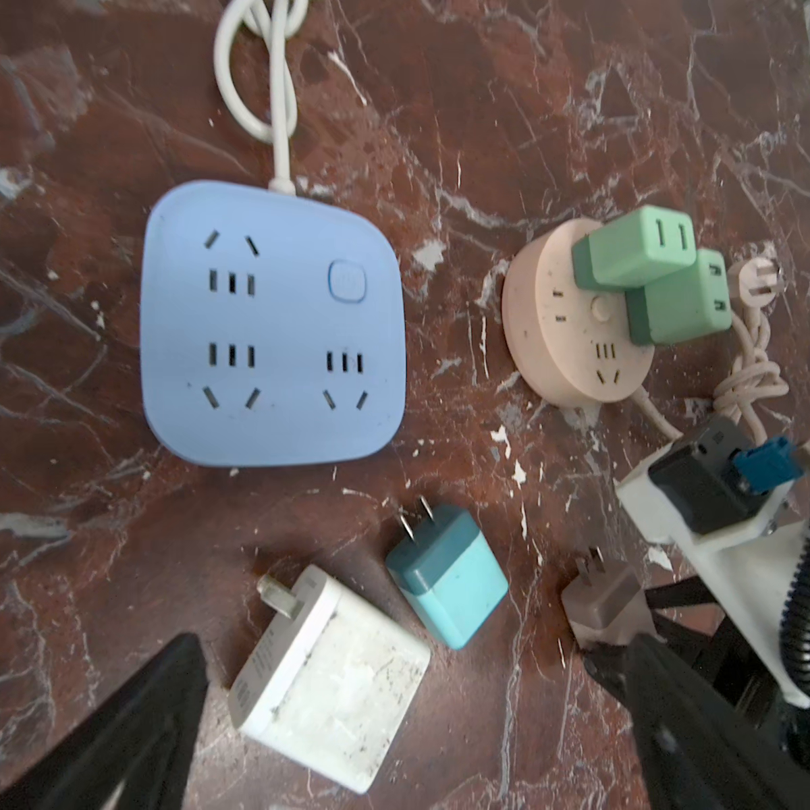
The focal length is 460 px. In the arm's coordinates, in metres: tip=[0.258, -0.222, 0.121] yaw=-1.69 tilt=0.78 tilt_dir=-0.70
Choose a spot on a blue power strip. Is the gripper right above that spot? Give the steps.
Blue power strip: at (272, 322)
Spot straight below the gripper: (283, 573)
Gap right in the picture ≈ -0.017 m
Gap up in the picture ≈ 0.090 m
Picture right, in the arm's axes = (cos(yaw), sin(yaw)) = (cos(-1.69), sin(-1.69)) = (-0.119, -0.993)
Picture up, in the arm's axes = (-sin(yaw), cos(yaw)) = (0.993, -0.119)
Move = gap right * picture right + gap up * picture up = -0.017 * (-0.119, -0.993) + 0.090 * (0.993, -0.119) = (0.091, 0.006) m
Goal = tip + move = (0.258, -0.222) + (0.091, 0.006) = (0.349, -0.216) m
Distance to move = sqrt(0.091^2 + 0.006^2) = 0.091 m
Lined up (within 0.02 m)? 0.091 >= 0.02, so no
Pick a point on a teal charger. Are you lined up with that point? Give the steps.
Teal charger: at (447, 574)
Spot straight below the gripper: (283, 573)
Gap right in the picture ≈ 0.064 m
Gap up in the picture ≈ -0.002 m
Picture right, in the arm's axes = (cos(yaw), sin(yaw)) = (cos(-1.69), sin(-1.69)) = (-0.119, -0.993)
Picture up, in the arm's axes = (-sin(yaw), cos(yaw)) = (0.993, -0.119)
Move = gap right * picture right + gap up * picture up = 0.064 * (-0.119, -0.993) + (-0.002) * (0.993, -0.119) = (-0.010, -0.063) m
Goal = tip + move = (0.258, -0.222) + (-0.010, -0.063) = (0.248, -0.285) m
Distance to move = sqrt((-0.010)^2 + (-0.063)^2) = 0.064 m
Lined up (within 0.02 m)? 0.064 >= 0.02, so no
